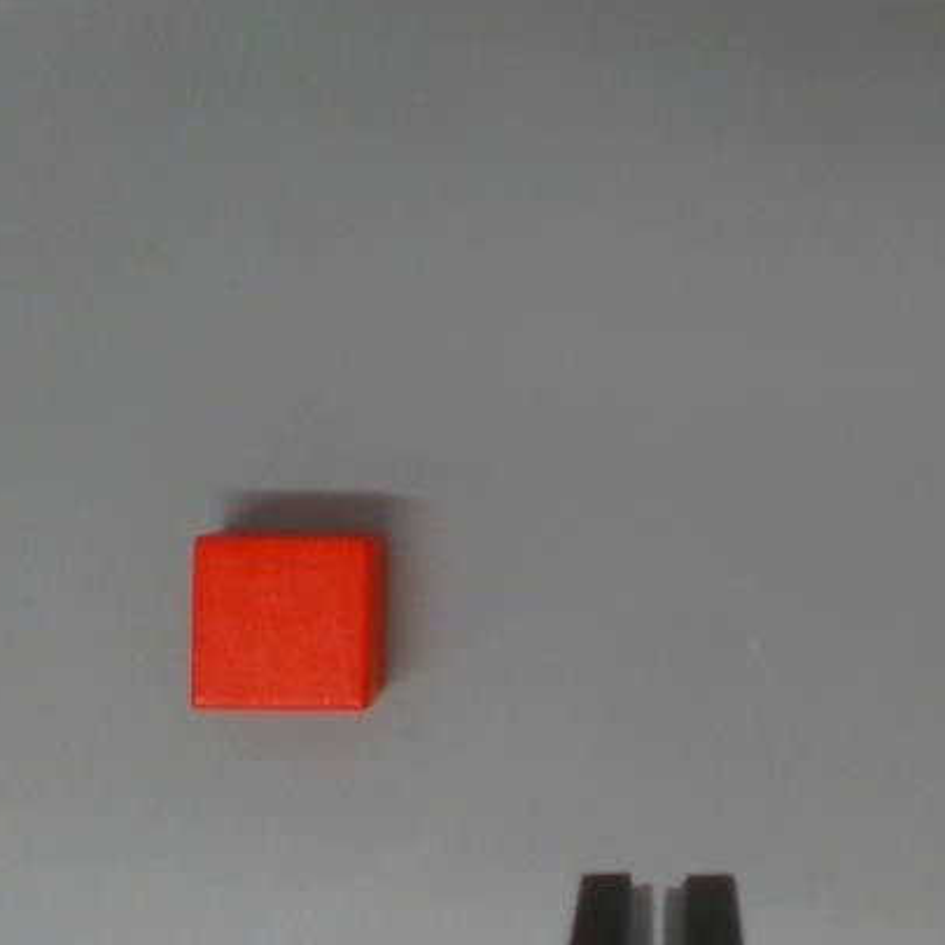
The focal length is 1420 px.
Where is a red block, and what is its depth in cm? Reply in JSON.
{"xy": [288, 605], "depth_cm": 36.0}
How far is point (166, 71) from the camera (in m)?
0.382
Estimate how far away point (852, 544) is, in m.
0.381
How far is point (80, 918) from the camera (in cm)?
38.2
